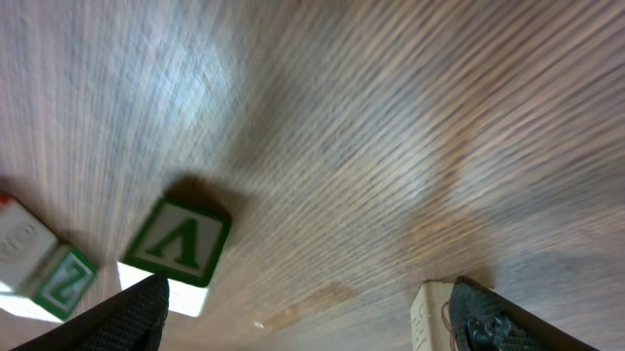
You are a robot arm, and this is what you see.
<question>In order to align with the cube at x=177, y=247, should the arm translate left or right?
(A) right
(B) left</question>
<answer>(B) left</answer>
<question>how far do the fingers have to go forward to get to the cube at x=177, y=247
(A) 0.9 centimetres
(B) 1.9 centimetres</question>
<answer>(B) 1.9 centimetres</answer>
